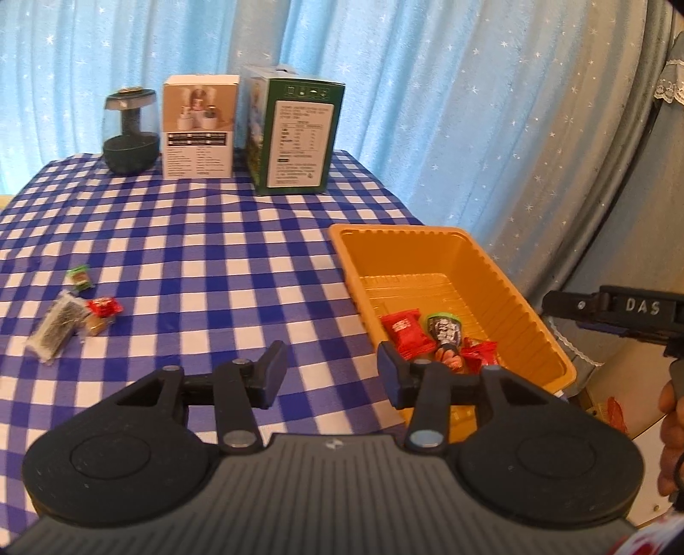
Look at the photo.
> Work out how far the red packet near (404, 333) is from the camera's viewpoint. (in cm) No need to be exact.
Close to 32 cm.
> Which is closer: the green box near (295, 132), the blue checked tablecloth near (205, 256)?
The blue checked tablecloth is the nearer one.
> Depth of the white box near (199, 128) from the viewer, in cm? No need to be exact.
49 cm or so.
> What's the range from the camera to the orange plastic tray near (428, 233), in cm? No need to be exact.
The camera is 42 cm from the orange plastic tray near (428, 233).
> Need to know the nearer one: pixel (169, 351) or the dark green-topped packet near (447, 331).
Pixel (169, 351) sits closer.
